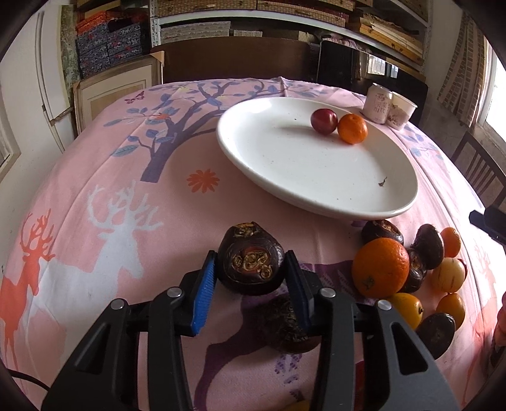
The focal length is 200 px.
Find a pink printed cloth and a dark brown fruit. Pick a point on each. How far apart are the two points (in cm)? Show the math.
Pink printed cloth: pixel (130, 211), depth ~ 15.8 cm
Dark brown fruit: pixel (250, 257), depth ~ 10.4 cm
Difference across the image ~ 11.4 cm
Depth difference = 15.8 - 10.4 = 5.4 cm
Total distance = sqrt(difference across the image**2 + depth difference**2) = sqrt(11.4**2 + 5.4**2) = 12.6 cm
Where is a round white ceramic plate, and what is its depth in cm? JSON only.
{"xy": [325, 176], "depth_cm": 19.4}
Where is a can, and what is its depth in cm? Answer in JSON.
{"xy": [378, 101], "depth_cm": 31.6}
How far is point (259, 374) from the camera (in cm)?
8.7
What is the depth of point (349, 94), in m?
0.474
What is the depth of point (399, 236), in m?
0.128
